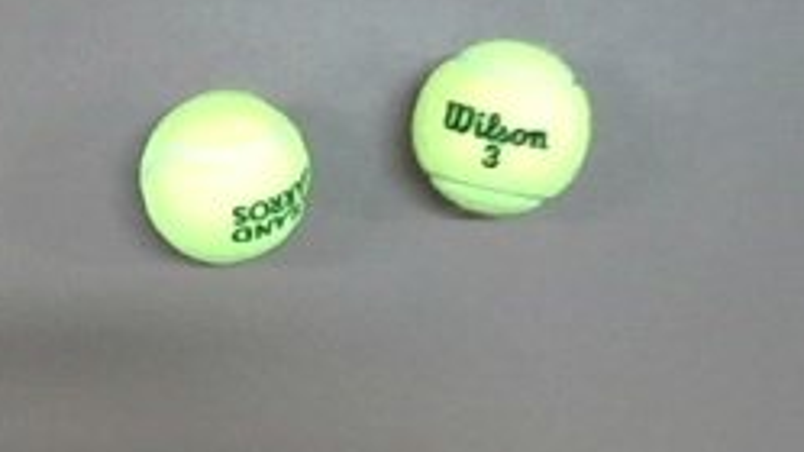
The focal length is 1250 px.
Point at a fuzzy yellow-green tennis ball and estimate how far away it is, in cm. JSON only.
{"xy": [224, 159], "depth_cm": 47.1}
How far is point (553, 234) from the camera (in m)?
0.54
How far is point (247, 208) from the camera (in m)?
0.47
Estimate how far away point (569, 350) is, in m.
0.54
